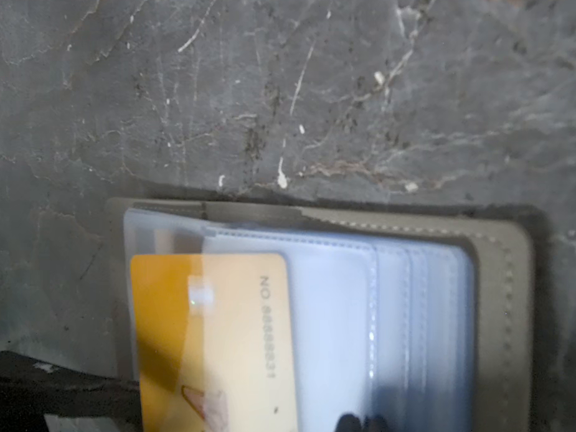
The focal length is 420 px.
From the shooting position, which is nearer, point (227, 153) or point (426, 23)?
point (426, 23)

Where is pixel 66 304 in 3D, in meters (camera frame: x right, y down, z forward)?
(-0.110, 0.042, 0.245)

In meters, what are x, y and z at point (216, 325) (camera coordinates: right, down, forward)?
(-0.018, 0.027, 0.120)

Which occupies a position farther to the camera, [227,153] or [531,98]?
[227,153]

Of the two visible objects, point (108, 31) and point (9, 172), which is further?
point (9, 172)

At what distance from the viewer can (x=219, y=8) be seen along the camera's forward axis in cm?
13.7

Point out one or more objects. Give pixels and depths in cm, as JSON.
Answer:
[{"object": "gold-orange credit card", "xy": [218, 404], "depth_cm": 12.2}]

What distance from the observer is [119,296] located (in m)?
0.199

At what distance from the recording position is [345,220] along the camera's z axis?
105 mm

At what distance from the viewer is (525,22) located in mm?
71

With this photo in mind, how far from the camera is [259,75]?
0.126 m

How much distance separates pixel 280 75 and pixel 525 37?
0.067m

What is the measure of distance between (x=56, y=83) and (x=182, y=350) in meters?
0.171

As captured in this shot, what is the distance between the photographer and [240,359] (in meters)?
0.117

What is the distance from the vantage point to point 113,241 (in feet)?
0.654

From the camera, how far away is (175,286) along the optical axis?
127 mm

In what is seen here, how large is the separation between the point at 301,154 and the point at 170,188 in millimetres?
67

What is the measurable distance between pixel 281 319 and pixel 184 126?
0.079 meters
